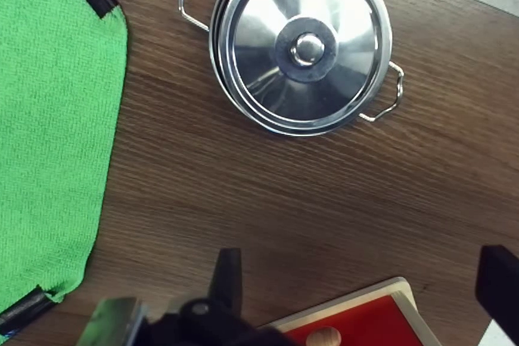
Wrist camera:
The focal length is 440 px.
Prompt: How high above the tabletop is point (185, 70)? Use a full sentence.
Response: Relative to the tabletop, the height of point (185, 70) is 0 mm.

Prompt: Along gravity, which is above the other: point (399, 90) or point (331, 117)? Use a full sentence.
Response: Of point (399, 90) and point (331, 117), point (331, 117) is higher.

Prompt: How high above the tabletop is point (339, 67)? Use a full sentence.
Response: Point (339, 67) is 39 mm above the tabletop.

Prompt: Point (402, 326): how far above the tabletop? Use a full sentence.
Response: Relative to the tabletop, the height of point (402, 326) is 54 mm.

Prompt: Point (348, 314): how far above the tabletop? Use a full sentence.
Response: Relative to the tabletop, the height of point (348, 314) is 17 mm.

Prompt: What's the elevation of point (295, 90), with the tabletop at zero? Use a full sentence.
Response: Measured up from the tabletop, point (295, 90) is at 36 mm.

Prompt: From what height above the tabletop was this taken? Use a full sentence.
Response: The lens's height over the tabletop is 300 mm.

